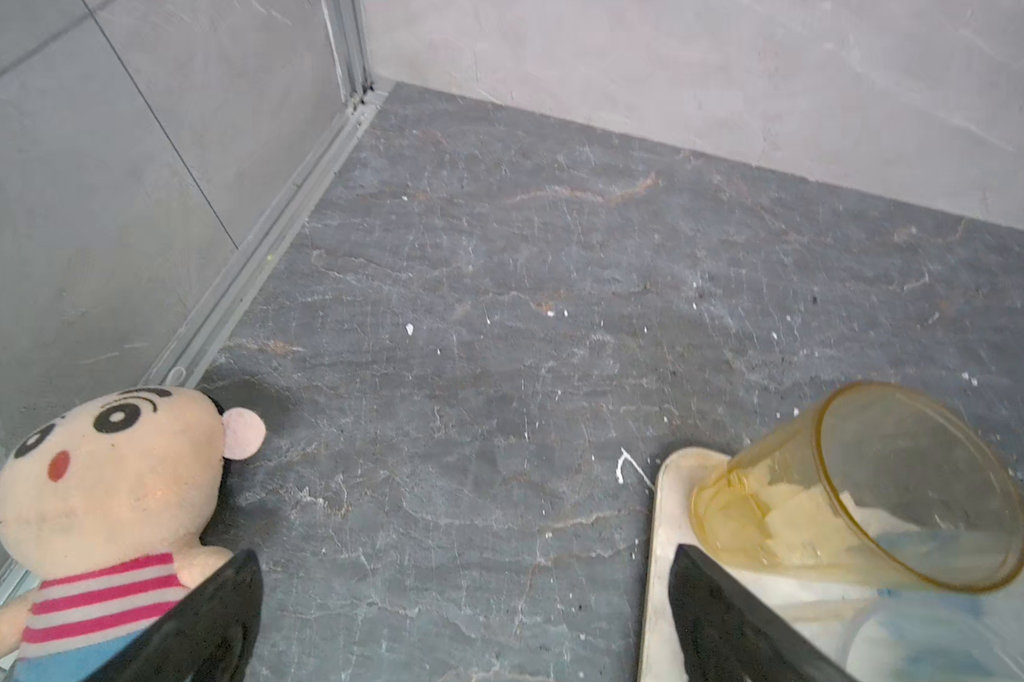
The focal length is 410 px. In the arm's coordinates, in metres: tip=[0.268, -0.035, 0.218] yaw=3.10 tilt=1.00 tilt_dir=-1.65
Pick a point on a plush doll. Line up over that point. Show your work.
Plush doll: at (97, 502)
Where the gripper would land: (451, 593)
Gap right in the image ≈ -0.186 m
Gap up in the image ≈ 0.038 m
Image right, in the arm's axes = (cos(yaw), sin(yaw)) = (cos(3.10), sin(3.10)) = (-0.999, 0.042)
Image up, in the arm's axes = (-sin(yaw), cos(yaw)) = (-0.042, -0.999)
Move = gap right * image right + gap up * image up = -0.186 * (-0.999, 0.042) + 0.038 * (-0.042, -0.999) = (0.184, -0.046) m
Target = tip + move = (0.268, -0.035) + (0.184, -0.046) = (0.452, -0.081) m
Length of the move = sqrt(0.184^2 + (-0.046)^2) = 0.190 m
Lined up already (within 0.02 m)? 0.190 >= 0.02, so no
